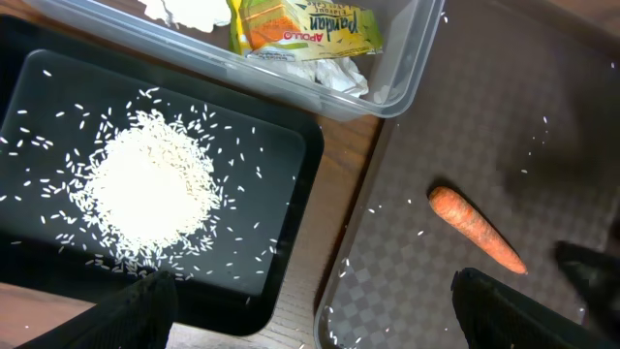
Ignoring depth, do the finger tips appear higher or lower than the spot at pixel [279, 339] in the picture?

higher

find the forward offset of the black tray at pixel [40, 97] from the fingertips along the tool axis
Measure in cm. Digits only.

19.4

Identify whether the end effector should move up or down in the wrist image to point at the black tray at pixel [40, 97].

up

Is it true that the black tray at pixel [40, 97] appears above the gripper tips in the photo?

yes

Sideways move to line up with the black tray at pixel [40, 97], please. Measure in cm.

23.1 to the left

